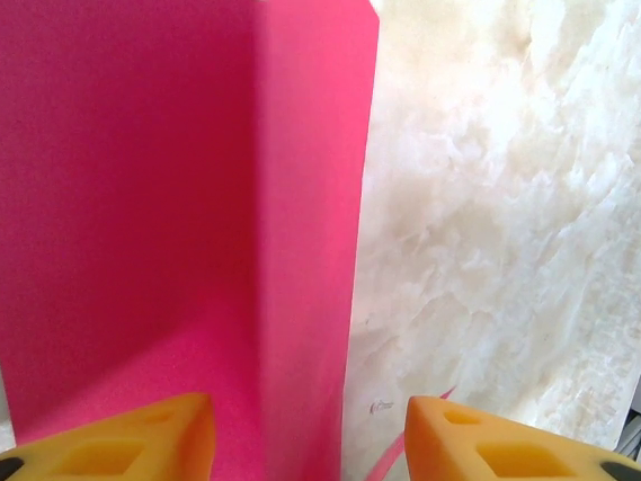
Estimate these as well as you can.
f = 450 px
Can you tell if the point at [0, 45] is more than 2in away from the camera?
Yes
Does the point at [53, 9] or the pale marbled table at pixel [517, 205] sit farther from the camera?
Looks like the pale marbled table at pixel [517, 205].
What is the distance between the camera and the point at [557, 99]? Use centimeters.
Estimated at 20.4cm.
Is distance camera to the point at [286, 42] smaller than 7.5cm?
No
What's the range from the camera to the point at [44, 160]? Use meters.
Depth: 0.080m.
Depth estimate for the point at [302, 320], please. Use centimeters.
That's 12.8cm.
